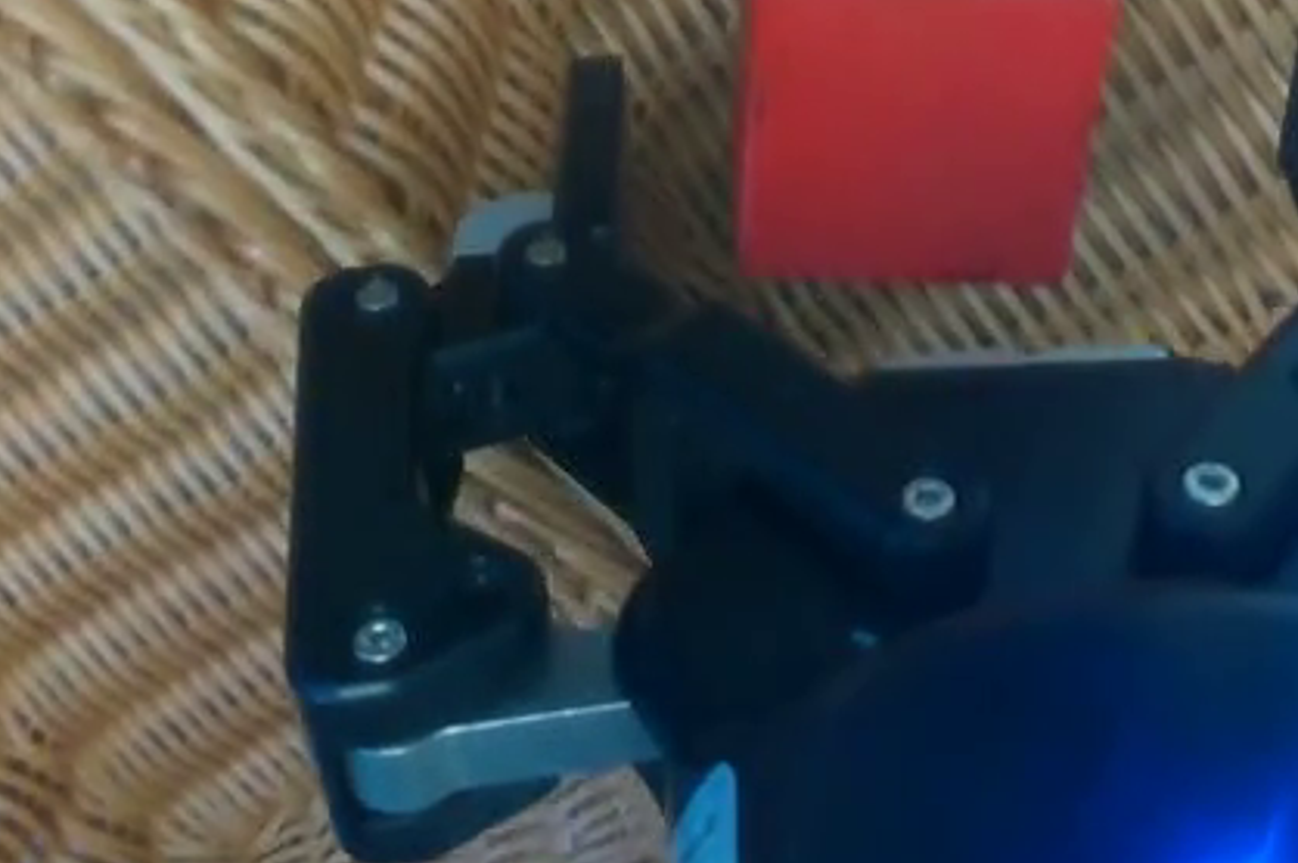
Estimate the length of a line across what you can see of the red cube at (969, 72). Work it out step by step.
Physical size ≈ 5.2 cm
Edges: (739, 62), (1105, 79)
Apparent size = sqrt((1105 - 739)^2 + (79 - 62)^2) = 366 px
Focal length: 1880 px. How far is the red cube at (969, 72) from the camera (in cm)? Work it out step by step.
Depth = focal length * physical size / apparent size = 1880 * 5.2 / 366 = 26.7 cm
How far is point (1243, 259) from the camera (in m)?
0.348
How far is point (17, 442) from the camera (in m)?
0.375
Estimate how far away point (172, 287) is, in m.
0.355
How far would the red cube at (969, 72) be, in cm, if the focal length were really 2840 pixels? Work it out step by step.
Depth = focal length * physical size / apparent size = 2840 * 5.2 / 366 = 40.3 cm
